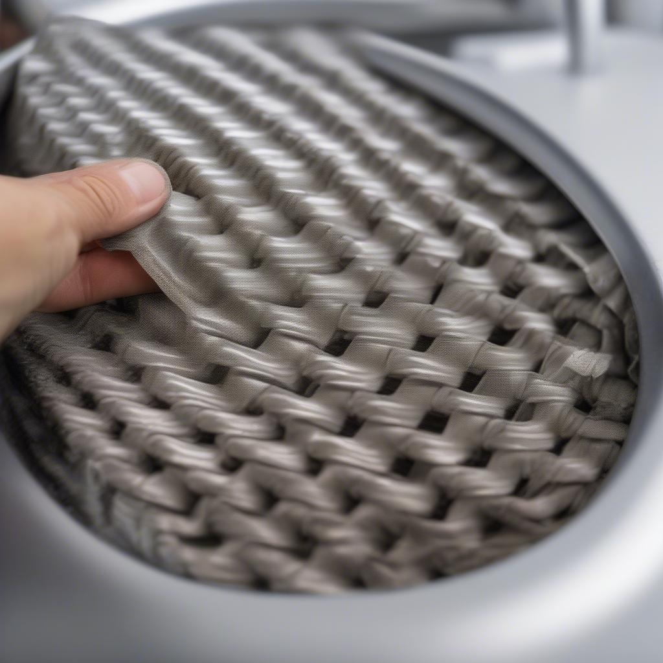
depth at the gray textile ... 0.437 m.
the gray textile est. width ... 0.260 m.
